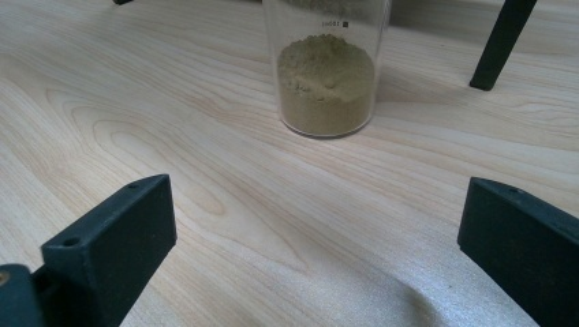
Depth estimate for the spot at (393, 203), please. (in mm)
162 millimeters from the camera.

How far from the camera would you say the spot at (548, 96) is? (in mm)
I'd estimate 210 millimeters.

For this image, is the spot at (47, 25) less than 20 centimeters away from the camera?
nope

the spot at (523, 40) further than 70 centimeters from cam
nope

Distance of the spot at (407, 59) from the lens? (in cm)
About 25.9 centimeters.

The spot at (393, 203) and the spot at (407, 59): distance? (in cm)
About 15.6 centimeters.

